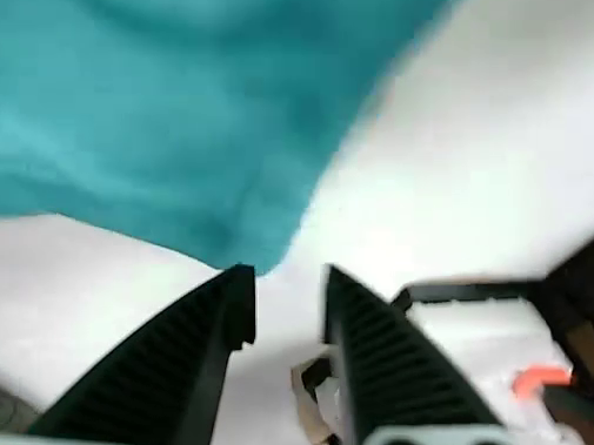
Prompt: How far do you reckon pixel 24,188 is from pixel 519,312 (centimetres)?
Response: 18.4

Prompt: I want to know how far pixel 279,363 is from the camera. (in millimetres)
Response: 225

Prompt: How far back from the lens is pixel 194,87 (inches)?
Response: 5.5

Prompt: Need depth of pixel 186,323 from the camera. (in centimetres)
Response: 10.9

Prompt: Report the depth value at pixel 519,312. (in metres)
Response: 0.214

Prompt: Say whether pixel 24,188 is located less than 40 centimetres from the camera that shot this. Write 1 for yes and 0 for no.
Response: 1

